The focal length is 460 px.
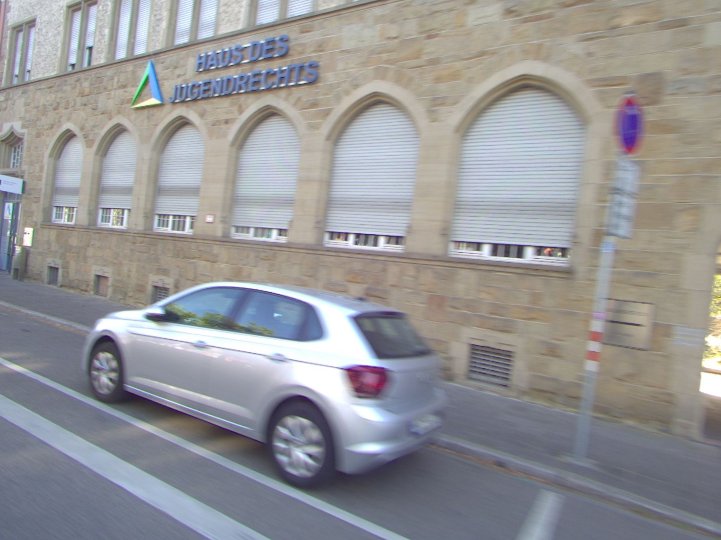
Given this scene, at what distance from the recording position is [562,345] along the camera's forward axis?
6806mm

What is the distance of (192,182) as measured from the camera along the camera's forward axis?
11.6 m

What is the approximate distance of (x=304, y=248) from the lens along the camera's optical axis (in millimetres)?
9206

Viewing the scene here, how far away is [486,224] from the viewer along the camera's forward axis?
7755 millimetres

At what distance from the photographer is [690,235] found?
20.1 feet

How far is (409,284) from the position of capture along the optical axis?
8.06 meters

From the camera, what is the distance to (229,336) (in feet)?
12.9

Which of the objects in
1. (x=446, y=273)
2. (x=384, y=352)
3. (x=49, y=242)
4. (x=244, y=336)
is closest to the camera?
(x=384, y=352)

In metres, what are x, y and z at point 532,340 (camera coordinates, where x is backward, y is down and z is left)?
(-7.01, 1.02, -2.57)

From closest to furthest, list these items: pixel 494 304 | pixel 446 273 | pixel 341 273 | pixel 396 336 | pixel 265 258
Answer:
pixel 396 336 → pixel 494 304 → pixel 446 273 → pixel 341 273 → pixel 265 258

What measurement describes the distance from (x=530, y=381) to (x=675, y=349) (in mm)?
1865

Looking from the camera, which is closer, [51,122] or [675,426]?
[675,426]

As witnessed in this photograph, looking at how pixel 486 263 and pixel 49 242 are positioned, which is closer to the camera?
pixel 486 263

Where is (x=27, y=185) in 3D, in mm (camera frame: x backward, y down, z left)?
(-15358, -2732, 11170)

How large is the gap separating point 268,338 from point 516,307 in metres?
4.42

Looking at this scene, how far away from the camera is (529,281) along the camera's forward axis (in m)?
7.10

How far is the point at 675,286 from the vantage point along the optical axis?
6.19 m

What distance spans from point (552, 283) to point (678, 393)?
2.03 metres

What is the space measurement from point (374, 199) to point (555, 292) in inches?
143

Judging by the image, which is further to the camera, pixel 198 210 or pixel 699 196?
pixel 198 210

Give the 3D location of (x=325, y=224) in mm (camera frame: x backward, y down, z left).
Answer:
(-9307, -883, 710)

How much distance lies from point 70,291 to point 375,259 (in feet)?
33.8

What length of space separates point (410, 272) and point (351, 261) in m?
1.23
